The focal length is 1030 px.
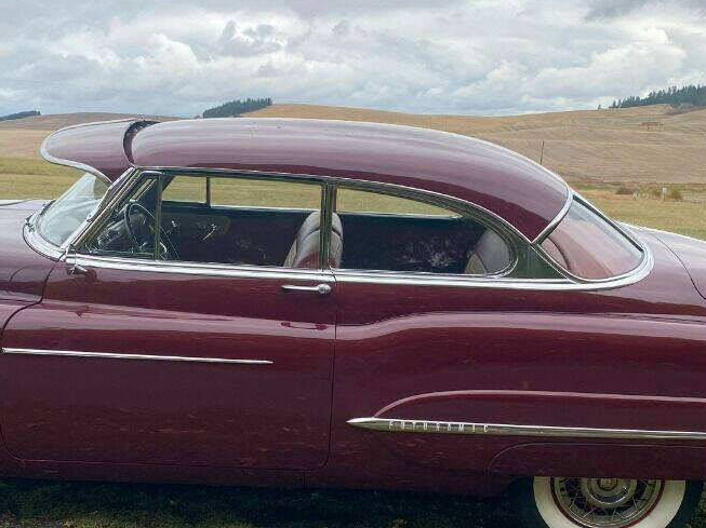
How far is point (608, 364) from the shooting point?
13.6 ft

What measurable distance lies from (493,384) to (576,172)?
71.3 metres

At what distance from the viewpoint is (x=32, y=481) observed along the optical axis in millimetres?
4927

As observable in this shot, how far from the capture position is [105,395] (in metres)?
4.13

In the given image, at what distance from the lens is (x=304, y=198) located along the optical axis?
453cm

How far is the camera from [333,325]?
4208 millimetres

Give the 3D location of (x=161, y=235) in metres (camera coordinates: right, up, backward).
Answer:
(-0.84, 0.12, -4.48)

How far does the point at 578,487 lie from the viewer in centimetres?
442

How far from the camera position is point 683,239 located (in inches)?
215

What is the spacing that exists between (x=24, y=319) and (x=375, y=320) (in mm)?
1449

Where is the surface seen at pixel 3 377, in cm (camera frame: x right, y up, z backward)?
(-143, -46, -413)

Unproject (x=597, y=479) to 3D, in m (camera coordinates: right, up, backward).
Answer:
(1.05, -0.93, -4.43)

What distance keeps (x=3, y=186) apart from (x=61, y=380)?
32.2 m

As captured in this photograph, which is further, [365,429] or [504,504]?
[504,504]

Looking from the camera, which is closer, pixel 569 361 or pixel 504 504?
pixel 569 361

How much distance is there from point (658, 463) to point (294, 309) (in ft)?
5.28

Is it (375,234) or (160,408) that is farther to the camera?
(375,234)

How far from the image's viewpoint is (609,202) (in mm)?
46177

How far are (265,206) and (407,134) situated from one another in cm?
78

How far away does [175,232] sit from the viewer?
4601 millimetres

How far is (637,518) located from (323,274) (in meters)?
1.71
